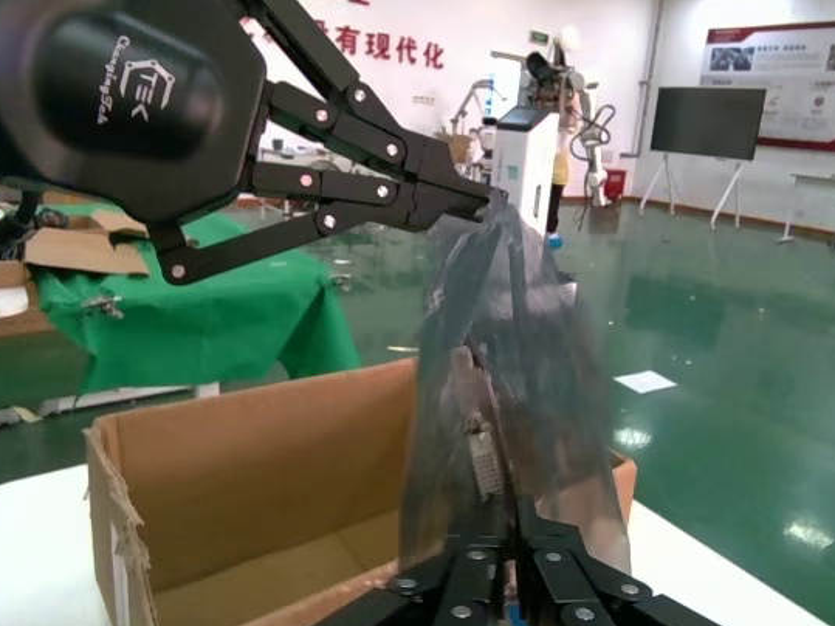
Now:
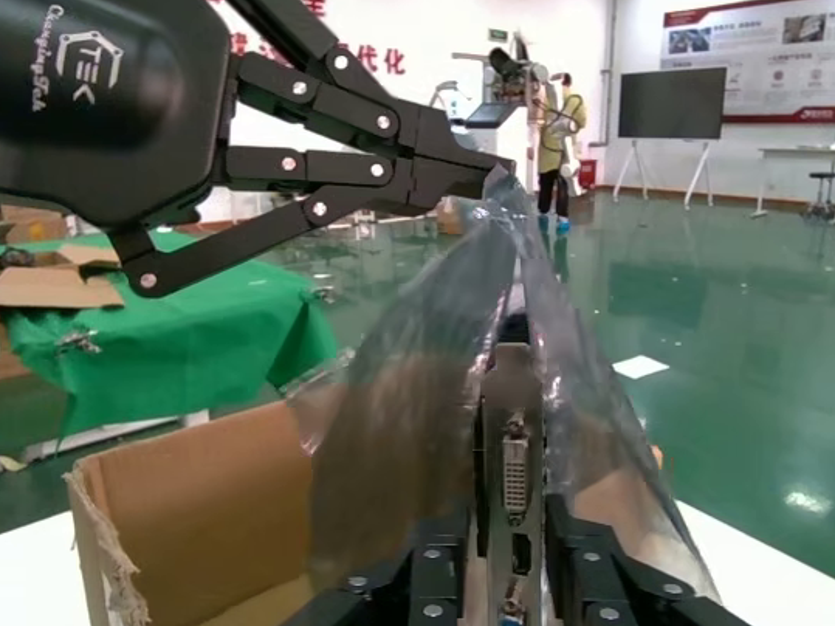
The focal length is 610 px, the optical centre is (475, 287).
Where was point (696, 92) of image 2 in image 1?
[733, 111]
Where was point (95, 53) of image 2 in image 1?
[152, 78]
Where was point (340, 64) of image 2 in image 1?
[358, 97]
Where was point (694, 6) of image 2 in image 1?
[740, 25]
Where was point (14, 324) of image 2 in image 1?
[45, 283]
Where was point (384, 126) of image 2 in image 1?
[393, 153]
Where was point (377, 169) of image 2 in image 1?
[382, 191]
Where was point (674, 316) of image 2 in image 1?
[688, 335]
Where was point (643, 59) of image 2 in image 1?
[683, 74]
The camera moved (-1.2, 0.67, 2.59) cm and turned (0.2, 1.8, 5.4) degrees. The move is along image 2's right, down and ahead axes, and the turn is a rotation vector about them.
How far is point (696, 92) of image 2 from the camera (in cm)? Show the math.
In image 1: (733, 111)
Lens distortion: small
With the camera's turn undone = (733, 111) rotated by (-0.2, -1.8, -5.4) degrees = (693, 93)
Disparity in x = 693 - 696 = -3 px, too small to triangulate
Estimated depth: about 634.3 cm
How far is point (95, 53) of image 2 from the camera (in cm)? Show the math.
In image 1: (152, 78)
Lens distortion: small
With the camera's turn undone = (152, 78) rotated by (-0.2, -1.8, -5.4) degrees = (109, 109)
Disparity in y = 109 - 53 = 56 px
Pixels from centre = 109 - 287 = -178 px
Depth = (focal length * move down - pixels from centre * move ahead) / disparity = (610 * 0.67 - (-178) * 2.59) / 56 = (408.7 - (-461.02)) / 56 = 869.72 / 56 = 15.5 cm
